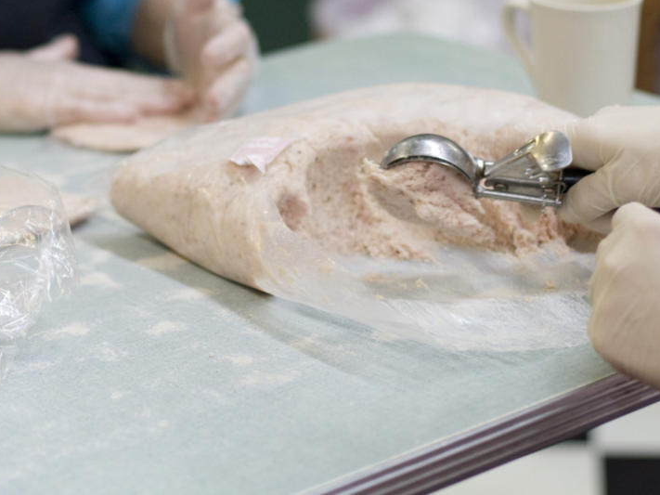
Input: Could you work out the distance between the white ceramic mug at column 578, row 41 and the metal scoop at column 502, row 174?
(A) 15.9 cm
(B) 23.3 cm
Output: B
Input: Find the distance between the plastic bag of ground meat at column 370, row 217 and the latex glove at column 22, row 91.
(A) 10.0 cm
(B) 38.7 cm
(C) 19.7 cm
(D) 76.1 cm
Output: B
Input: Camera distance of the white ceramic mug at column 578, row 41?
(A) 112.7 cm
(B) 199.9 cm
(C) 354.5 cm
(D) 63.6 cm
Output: A
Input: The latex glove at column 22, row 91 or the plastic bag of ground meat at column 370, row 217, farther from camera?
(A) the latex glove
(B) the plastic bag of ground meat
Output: A
